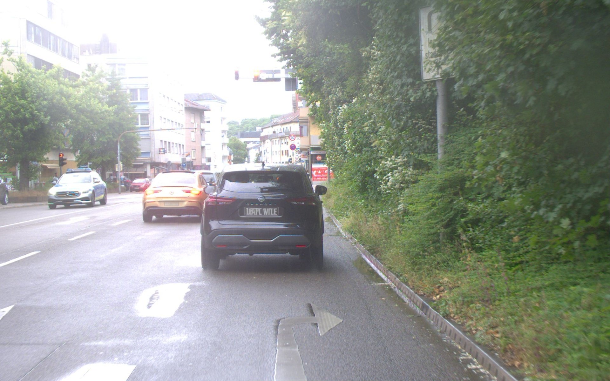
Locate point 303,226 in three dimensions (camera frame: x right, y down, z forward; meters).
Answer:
(0.00, 0.55, 15.27)

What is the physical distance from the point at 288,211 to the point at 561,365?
27.1ft

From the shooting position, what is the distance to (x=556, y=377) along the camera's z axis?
690 cm

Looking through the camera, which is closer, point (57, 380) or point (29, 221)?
point (57, 380)

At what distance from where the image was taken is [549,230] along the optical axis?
368 inches

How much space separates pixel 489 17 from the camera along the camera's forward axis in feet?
27.6

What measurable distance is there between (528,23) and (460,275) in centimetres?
520

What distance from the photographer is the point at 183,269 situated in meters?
16.4

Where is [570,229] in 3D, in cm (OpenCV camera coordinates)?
(225, 36, 913)

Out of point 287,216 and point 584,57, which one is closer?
point 584,57

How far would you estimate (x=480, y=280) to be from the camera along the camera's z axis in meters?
10.7

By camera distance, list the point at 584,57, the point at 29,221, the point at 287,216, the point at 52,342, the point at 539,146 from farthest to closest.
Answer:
the point at 29,221 → the point at 287,216 → the point at 52,342 → the point at 539,146 → the point at 584,57

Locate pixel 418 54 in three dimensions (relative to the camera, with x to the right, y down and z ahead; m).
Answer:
(1.39, -1.58, 13.10)

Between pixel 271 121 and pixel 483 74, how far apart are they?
6925 millimetres

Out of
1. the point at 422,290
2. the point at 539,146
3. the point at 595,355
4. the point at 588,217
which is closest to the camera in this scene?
the point at 595,355

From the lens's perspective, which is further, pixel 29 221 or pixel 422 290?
pixel 29 221

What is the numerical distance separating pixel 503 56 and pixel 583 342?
1989mm

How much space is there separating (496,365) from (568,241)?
1.11 meters

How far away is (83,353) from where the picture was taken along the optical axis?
9.09 metres

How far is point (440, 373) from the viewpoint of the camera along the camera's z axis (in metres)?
8.24

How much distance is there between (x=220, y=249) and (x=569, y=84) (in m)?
8.54

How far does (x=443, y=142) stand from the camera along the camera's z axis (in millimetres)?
14286

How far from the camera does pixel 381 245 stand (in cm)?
1798
